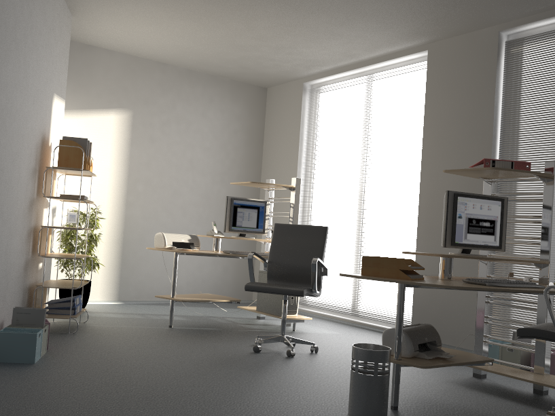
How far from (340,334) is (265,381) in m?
2.26

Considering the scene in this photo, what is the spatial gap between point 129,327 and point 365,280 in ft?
9.00

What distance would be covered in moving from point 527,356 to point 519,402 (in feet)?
3.56

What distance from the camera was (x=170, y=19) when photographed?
5.92 meters

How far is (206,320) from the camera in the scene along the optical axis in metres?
6.26

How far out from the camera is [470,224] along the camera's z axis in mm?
4039

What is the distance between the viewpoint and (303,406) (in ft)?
10.9

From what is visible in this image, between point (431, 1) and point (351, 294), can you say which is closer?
point (431, 1)

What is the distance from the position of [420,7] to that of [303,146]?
2.85 metres

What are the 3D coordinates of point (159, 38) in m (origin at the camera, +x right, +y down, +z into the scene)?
(-1.28, -1.85, 6.53)

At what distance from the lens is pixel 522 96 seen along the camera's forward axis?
5.37 m

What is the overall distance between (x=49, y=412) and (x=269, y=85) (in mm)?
6125

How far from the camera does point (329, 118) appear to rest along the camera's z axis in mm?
7451

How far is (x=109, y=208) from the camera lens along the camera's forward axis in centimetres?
706

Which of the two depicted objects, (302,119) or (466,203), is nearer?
(466,203)

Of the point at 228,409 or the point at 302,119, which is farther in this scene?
the point at 302,119

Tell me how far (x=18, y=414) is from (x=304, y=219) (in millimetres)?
5257

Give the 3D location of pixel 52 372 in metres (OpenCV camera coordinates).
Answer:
(-1.37, 1.01, 3.63)

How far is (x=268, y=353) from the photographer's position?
4768 mm

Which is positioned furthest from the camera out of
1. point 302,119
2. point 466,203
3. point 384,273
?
point 302,119

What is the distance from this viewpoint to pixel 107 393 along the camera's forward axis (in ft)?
10.8

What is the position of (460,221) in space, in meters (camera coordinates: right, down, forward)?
(1.20, 0.09, 4.01)

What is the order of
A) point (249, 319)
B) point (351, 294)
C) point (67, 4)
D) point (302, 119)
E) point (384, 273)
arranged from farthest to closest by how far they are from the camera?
point (302, 119) → point (351, 294) → point (249, 319) → point (67, 4) → point (384, 273)
